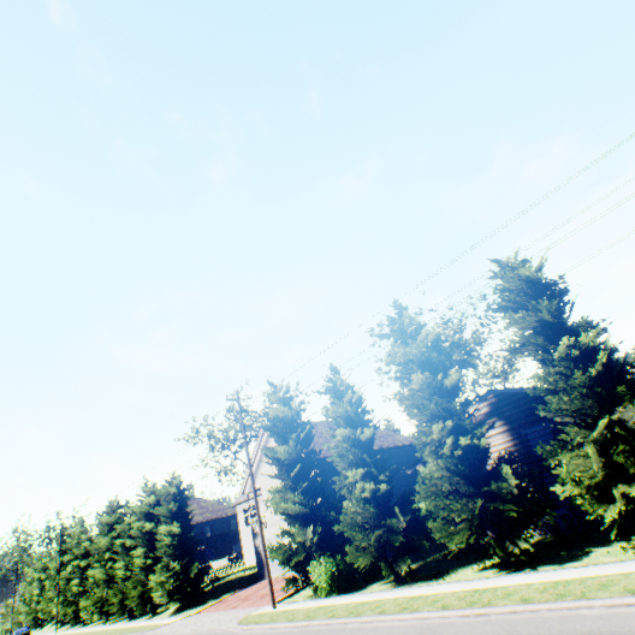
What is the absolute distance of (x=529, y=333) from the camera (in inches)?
583

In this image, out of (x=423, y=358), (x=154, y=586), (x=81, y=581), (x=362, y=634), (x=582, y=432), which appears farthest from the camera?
(x=81, y=581)

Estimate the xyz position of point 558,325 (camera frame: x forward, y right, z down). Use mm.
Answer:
(14701, 9143, 334)

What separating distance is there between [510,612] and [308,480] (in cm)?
1494

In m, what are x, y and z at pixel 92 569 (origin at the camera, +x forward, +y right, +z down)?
(47.37, -27.27, 30.58)

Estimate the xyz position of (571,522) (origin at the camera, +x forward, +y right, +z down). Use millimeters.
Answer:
(18282, 11781, 9540)

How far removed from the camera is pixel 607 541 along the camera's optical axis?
1443 centimetres

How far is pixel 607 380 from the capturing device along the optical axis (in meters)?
13.9

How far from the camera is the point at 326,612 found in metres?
16.3

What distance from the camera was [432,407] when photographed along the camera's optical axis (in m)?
17.7

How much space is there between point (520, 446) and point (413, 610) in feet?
30.4

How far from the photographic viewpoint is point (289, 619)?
672 inches

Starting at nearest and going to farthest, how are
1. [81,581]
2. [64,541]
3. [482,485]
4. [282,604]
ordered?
[482,485] < [282,604] < [81,581] < [64,541]

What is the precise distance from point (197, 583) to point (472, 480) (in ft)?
90.2

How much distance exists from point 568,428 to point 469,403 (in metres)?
3.94

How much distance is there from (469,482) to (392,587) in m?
6.31

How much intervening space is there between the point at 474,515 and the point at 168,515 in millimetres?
29550

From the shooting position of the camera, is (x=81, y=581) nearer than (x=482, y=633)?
No

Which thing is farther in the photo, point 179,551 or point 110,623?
point 110,623

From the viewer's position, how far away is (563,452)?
43.7 feet

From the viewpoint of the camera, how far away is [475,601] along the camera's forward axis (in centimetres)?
1193

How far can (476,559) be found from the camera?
57.5 feet
